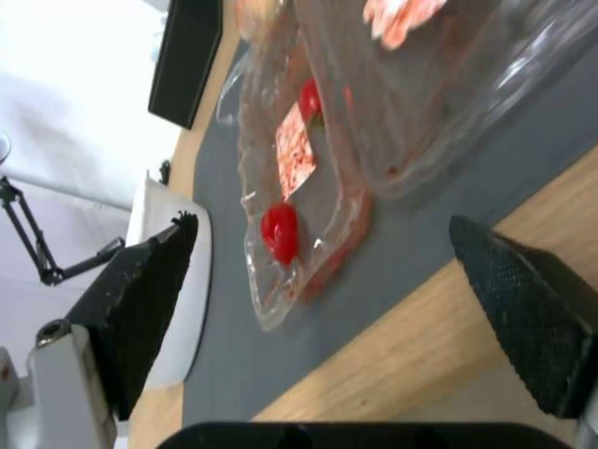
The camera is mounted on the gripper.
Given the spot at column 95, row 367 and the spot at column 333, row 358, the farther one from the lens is the spot at column 333, row 358.
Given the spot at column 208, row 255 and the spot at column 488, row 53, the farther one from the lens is the spot at column 208, row 255.
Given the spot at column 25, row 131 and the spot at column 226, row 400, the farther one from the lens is the spot at column 25, row 131.
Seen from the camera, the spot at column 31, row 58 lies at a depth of 0.676m.
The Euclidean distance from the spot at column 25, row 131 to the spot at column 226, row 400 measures 0.868m.
